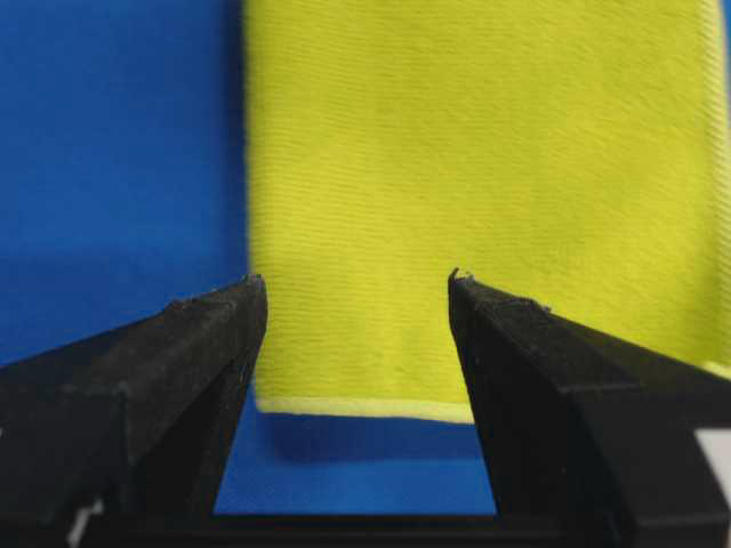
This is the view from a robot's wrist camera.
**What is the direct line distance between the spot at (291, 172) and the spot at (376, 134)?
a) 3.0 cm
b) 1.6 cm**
a)

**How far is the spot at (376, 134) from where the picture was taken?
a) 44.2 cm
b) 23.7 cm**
b)

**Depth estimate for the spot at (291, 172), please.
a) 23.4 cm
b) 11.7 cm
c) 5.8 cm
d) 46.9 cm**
a)

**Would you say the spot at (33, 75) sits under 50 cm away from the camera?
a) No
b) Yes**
b)

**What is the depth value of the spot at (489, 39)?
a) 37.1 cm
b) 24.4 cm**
b)

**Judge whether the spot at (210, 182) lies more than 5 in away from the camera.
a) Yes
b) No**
a)

